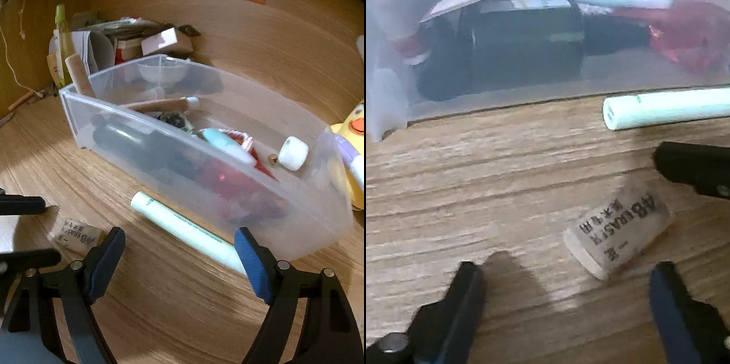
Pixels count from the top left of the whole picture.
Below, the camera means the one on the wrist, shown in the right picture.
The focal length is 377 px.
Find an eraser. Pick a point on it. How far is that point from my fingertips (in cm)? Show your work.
Where the fingertips would meet: at (567, 274), depth ≈ 13.1 cm
Eraser: at (617, 233), depth ≈ 13.7 cm
Ahead = object depth - fingertip depth = 13.7 - 13.1 = 0.6 cm
Right of the fingertips ≈ 1.9 cm
Down from the fingertips ≈ -1.4 cm
Total distance = √(ahead² + right² + down²) = √(0.6² + 1.9² + (-1.4)²) = 2.4 cm
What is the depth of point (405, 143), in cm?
16.1
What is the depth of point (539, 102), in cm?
18.5
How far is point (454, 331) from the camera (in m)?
0.081
